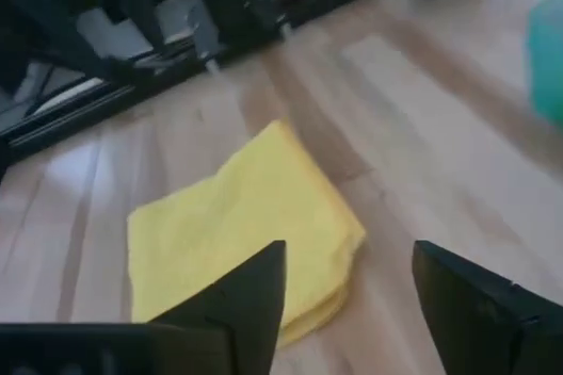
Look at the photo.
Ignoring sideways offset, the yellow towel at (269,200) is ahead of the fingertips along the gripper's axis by 16.7 centimetres.
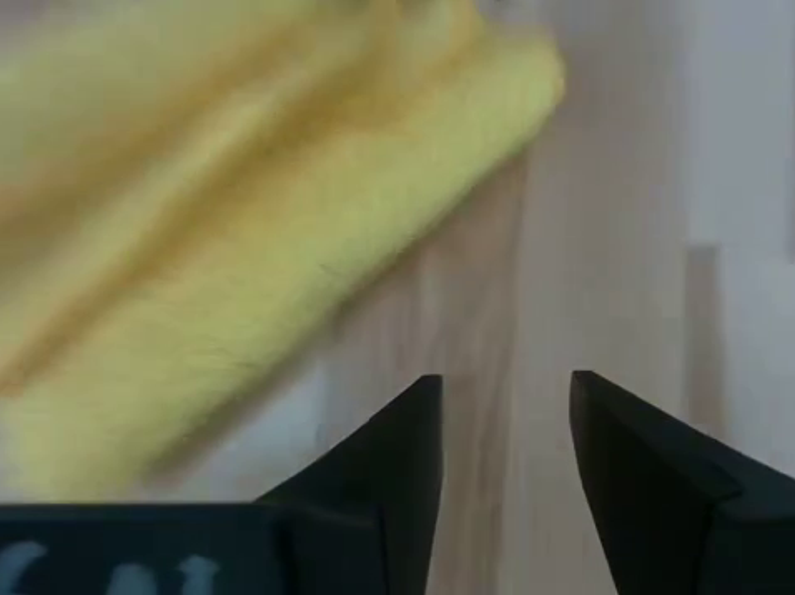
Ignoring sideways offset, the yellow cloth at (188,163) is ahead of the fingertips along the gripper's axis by 3.1 centimetres.
